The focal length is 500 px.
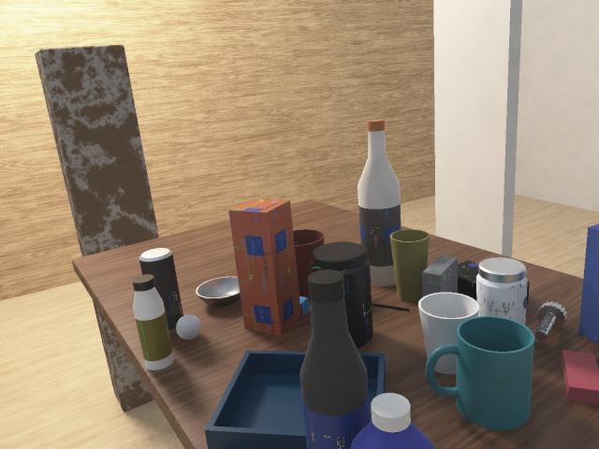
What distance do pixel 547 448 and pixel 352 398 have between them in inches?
9.81

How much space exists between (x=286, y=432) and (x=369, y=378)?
0.169 m

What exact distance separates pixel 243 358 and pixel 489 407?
30.8cm

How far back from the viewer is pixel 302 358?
2.178ft

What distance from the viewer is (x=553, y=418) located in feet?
1.825

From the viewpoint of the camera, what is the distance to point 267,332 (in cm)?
79.4

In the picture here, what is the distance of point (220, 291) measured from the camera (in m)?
0.948

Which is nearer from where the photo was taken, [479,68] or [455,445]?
[455,445]

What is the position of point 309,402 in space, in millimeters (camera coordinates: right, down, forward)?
(9, 155, 430)

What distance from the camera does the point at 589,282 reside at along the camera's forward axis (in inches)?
26.73

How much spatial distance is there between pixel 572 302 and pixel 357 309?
37.3 centimetres

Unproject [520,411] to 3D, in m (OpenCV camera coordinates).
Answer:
(0.242, 0.204, 0.543)

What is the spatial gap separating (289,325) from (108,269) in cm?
54.2

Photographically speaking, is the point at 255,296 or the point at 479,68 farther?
the point at 479,68

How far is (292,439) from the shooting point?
0.518 metres

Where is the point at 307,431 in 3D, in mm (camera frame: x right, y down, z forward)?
(7, 187, 448)

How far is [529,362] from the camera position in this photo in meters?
0.531

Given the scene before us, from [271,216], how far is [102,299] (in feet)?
1.495

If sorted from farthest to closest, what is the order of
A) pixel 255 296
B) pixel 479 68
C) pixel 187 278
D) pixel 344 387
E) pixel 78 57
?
pixel 479 68
pixel 78 57
pixel 187 278
pixel 255 296
pixel 344 387

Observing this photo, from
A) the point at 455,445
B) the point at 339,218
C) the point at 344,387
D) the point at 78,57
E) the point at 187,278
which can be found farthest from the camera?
the point at 78,57

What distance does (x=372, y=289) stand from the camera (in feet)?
3.001

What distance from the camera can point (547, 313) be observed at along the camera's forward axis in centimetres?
72.5
